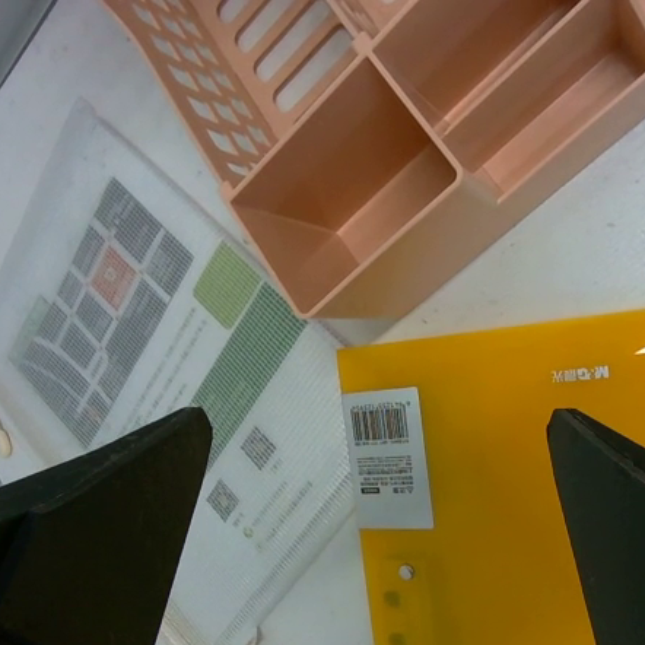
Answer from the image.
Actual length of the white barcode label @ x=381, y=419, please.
0.068 m
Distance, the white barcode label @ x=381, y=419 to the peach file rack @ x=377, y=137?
0.132 m
